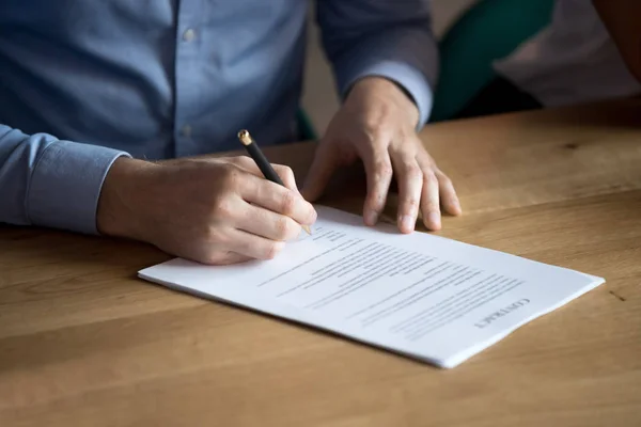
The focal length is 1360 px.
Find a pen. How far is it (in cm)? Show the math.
Pixel: (262, 161)
Opposite edges: (240, 130), (311, 233)
Size in the image = √((311 - 240)² + (233 - 130)²) = 125 px
Real size ≈ 10.2 cm
Depth = focal length × real size / size in the image = 1360 × 10.2 / 125 = 111.0 cm
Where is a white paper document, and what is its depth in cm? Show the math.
Pixel: (389, 286)
Opposite edges: (142, 270), (600, 283)
Size in the image = √((600 - 142)² + (283 - 270)²) = 458 px
Real size ≈ 35.2 cm
Depth = focal length × real size / size in the image = 1360 × 35.2 / 458 = 104.5 cm
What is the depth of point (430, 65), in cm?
148.0
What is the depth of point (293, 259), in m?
1.098
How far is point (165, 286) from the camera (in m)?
1.073
